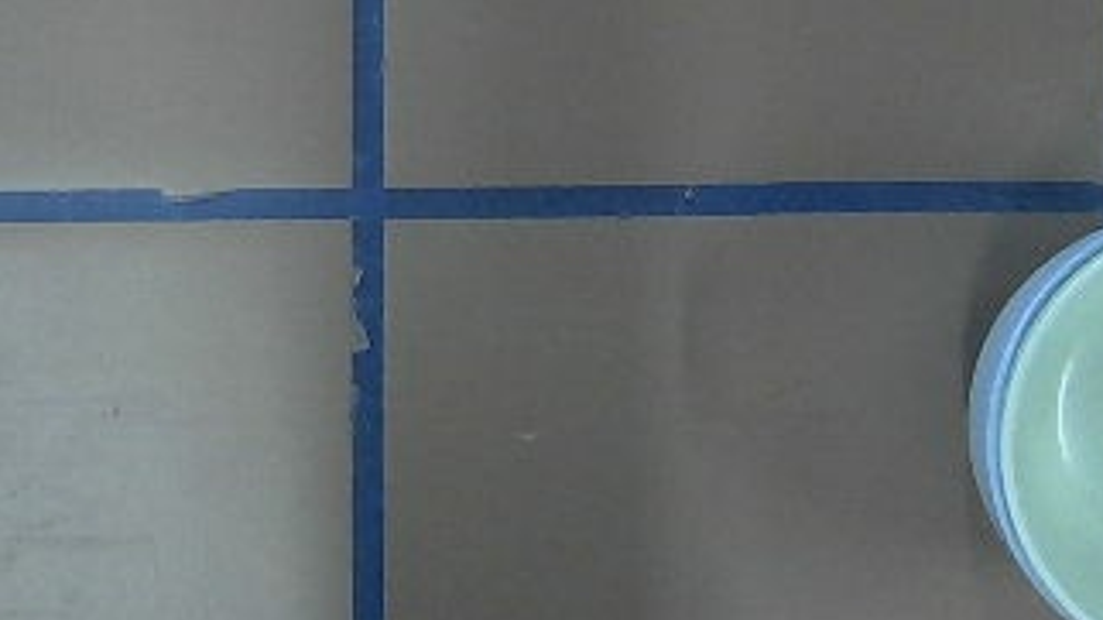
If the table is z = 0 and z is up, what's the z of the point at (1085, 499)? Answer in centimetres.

Its height is 2 cm.

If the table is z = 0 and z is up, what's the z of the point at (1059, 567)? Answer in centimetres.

It's 4 cm up.

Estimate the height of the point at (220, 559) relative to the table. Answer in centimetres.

Its height is 0 cm.

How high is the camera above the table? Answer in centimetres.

It's 49 cm up.

